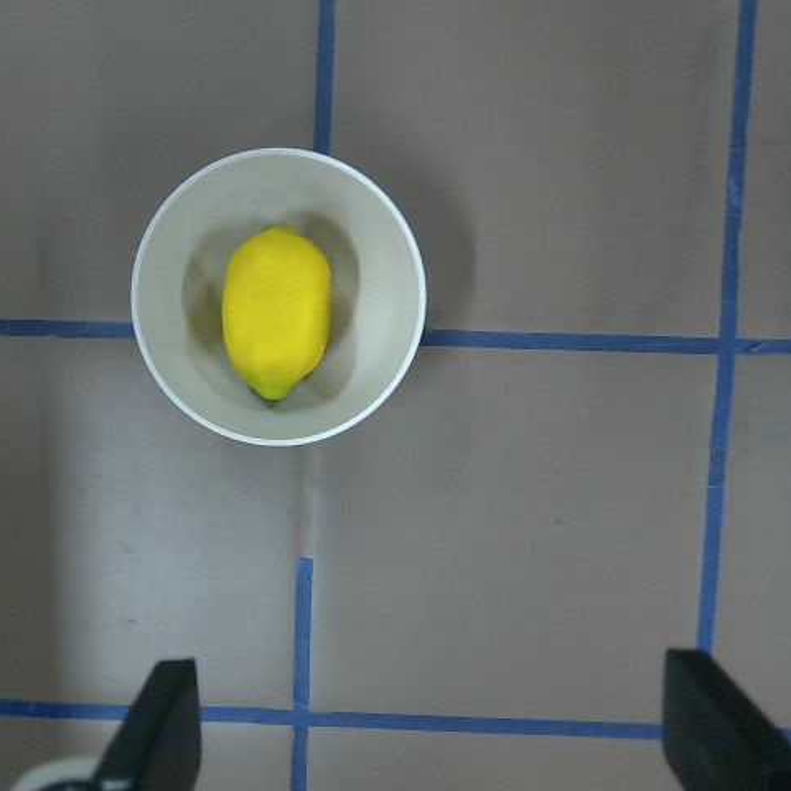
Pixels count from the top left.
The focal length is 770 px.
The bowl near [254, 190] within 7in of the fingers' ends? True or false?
false
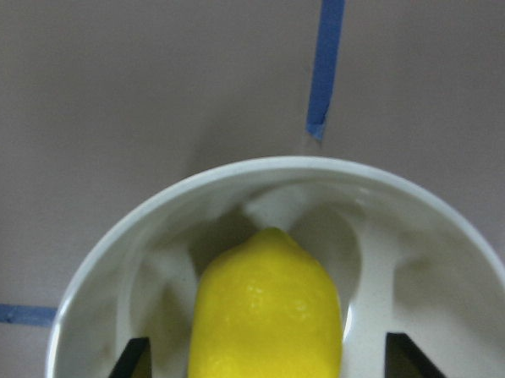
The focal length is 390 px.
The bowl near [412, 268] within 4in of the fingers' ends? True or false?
true
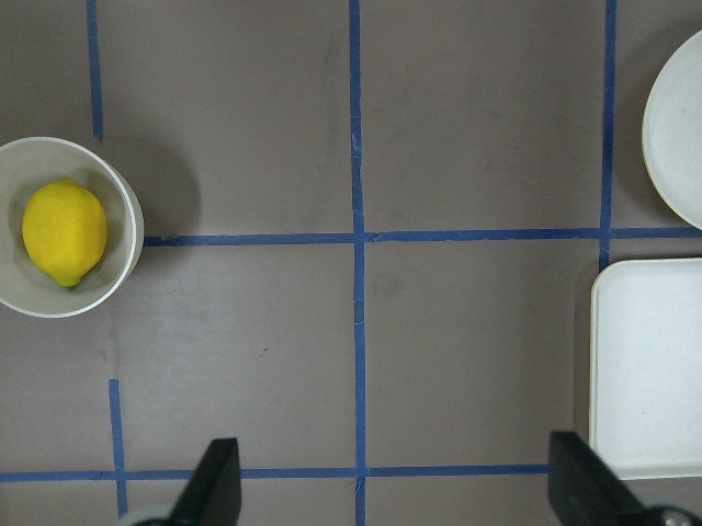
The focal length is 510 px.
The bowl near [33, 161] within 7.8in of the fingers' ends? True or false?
false
